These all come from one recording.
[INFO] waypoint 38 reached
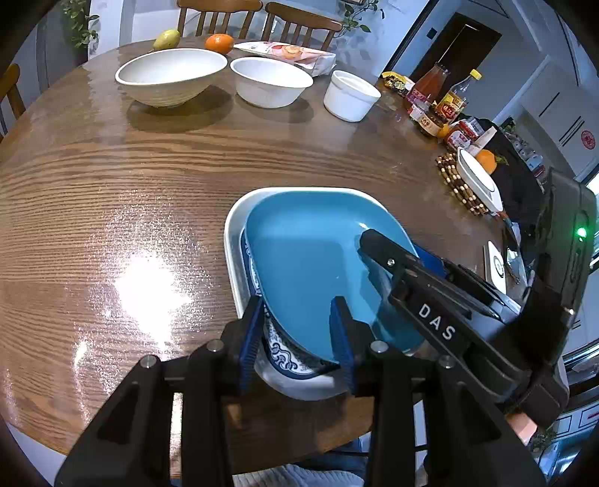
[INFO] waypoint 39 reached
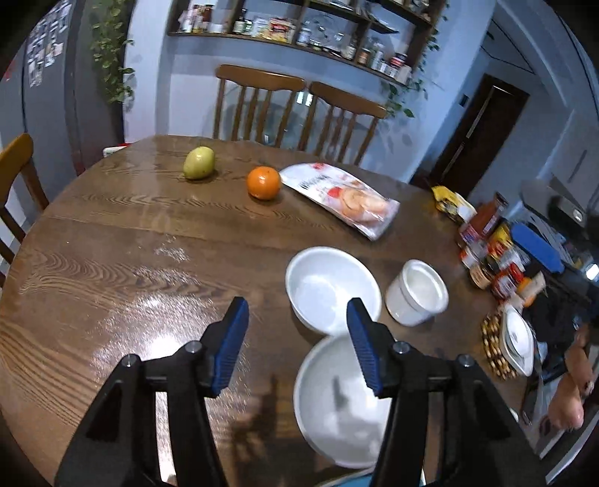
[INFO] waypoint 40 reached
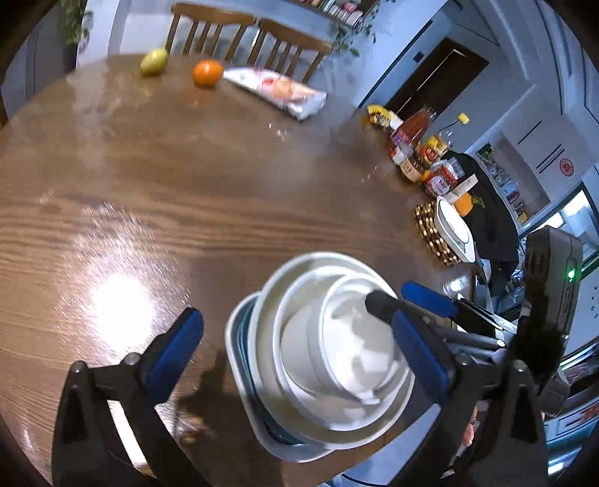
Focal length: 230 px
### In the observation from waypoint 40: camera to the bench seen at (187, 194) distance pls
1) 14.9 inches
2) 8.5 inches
2

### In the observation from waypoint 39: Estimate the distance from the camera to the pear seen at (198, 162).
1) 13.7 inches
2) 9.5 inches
1

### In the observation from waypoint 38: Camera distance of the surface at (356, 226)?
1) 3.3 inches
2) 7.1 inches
2

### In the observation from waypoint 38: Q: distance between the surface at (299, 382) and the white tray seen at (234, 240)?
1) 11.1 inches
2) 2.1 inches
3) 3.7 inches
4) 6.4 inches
3

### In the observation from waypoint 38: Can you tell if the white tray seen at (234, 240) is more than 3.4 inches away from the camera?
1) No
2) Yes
2

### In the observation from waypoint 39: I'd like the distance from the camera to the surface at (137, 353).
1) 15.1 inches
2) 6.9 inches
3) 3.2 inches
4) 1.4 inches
2

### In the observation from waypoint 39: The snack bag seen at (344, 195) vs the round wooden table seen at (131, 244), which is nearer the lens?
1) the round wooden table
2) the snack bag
1

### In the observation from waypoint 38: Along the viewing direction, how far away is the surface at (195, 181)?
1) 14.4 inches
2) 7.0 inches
2

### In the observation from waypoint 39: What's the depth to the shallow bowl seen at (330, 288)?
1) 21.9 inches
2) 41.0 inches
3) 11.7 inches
3

